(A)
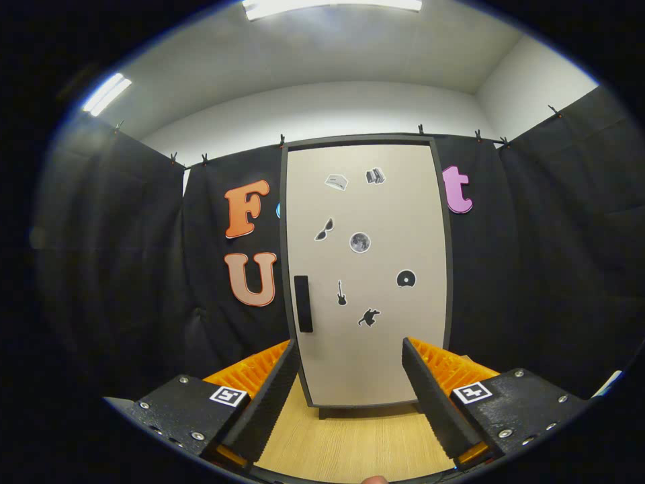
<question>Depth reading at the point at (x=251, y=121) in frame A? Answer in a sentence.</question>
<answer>The estimated depth of the point at (x=251, y=121) in frame A from the camera is 130.5 cm.</answer>
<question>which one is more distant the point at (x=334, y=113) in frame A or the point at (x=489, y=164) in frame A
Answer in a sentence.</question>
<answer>Between the point at (x=334, y=113) in frame A and the point at (x=489, y=164) in frame A, the more distant from the lens is the point at (x=334, y=113) in frame A.</answer>
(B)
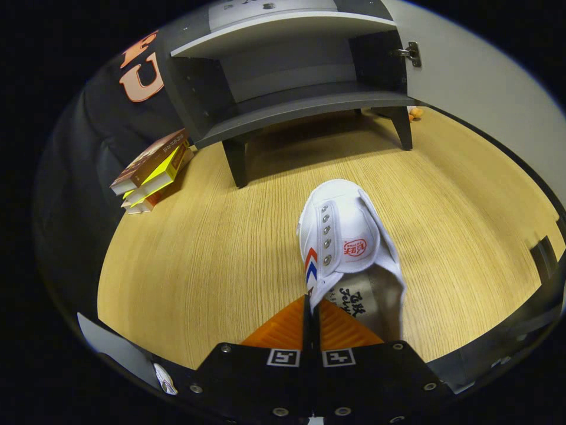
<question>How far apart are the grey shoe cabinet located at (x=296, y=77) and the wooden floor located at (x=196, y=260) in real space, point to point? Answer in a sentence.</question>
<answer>A string stretched from the grey shoe cabinet located at (x=296, y=77) to the wooden floor located at (x=196, y=260) would measure 60.1 cm.</answer>
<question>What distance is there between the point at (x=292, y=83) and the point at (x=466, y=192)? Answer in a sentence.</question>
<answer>The Euclidean distance from the point at (x=292, y=83) to the point at (x=466, y=192) measures 56.3 cm.</answer>
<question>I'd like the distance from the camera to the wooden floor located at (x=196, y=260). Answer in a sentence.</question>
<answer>The distance from the camera to the wooden floor located at (x=196, y=260) is 27.4 cm.</answer>
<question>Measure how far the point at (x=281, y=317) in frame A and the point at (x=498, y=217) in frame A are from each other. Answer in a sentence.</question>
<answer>A string stretched from the point at (x=281, y=317) in frame A to the point at (x=498, y=217) in frame A would measure 127.9 cm.</answer>
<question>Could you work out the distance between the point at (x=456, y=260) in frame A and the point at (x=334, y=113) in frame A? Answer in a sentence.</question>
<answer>The estimated distance from the point at (x=334, y=113) in frame A to the point at (x=456, y=260) in frame A is 128.6 cm.</answer>
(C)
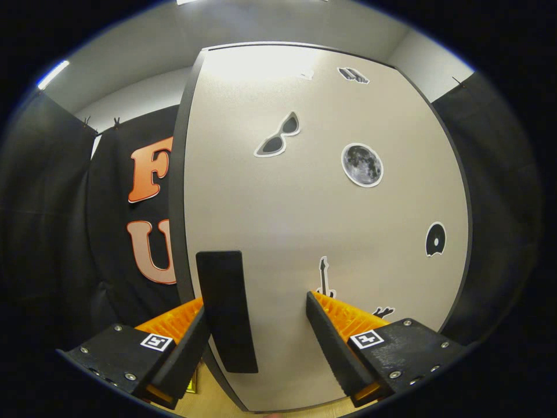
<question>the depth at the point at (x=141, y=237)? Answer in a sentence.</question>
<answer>The point at (x=141, y=237) appears at a camera distance of 57.8 cm.</answer>
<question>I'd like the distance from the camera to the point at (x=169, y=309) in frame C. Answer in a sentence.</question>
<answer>The point at (x=169, y=309) in frame C has a depth from the camera of 55.2 cm.</answer>
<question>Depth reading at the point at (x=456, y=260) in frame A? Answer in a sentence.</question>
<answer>The distance between the lens and the point at (x=456, y=260) in frame A is 93.0 cm.</answer>
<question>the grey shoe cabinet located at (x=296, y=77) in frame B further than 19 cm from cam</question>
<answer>yes</answer>
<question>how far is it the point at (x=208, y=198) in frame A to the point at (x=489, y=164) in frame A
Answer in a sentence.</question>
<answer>The distance of the point at (x=208, y=198) in frame A from the point at (x=489, y=164) in frame A is about 163.4 cm.</answer>
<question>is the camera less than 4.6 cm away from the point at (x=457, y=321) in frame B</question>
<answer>no</answer>
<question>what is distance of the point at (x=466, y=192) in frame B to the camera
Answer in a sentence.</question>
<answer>Relative to the camera, the point at (x=466, y=192) in frame B sits at a depth of 19.9 cm.</answer>
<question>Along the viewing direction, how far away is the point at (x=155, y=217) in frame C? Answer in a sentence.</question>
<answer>The picture puts the point at (x=155, y=217) in frame C at a depth of 58.9 cm.</answer>
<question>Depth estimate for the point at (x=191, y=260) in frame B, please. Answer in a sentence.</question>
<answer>The distance between the lens and the point at (x=191, y=260) in frame B is 27.6 cm.</answer>
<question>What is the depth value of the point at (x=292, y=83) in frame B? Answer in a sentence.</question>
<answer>As far as I can tell, the point at (x=292, y=83) in frame B is 46.6 cm from the camera.</answer>
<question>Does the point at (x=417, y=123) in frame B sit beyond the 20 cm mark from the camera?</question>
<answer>yes</answer>
